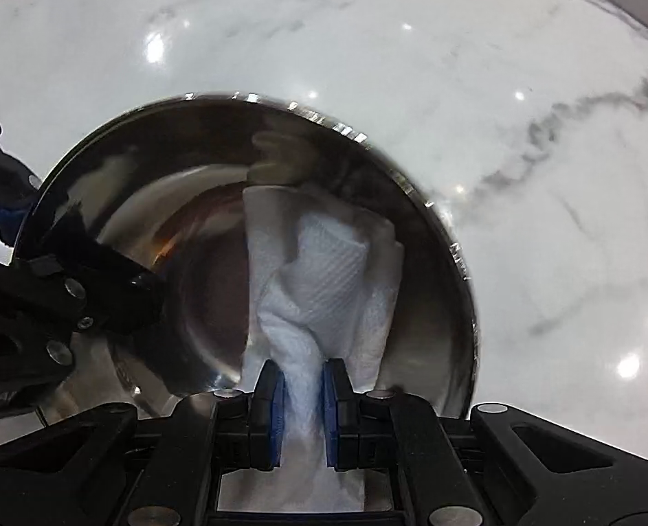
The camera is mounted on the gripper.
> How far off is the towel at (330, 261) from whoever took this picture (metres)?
0.138 metres
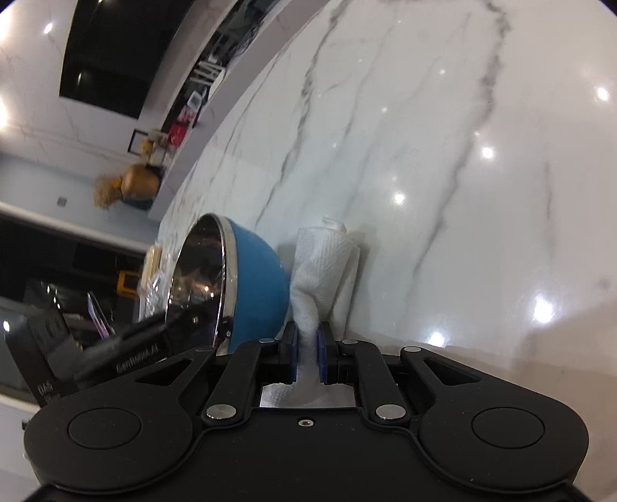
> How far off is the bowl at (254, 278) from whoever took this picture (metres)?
0.148 metres
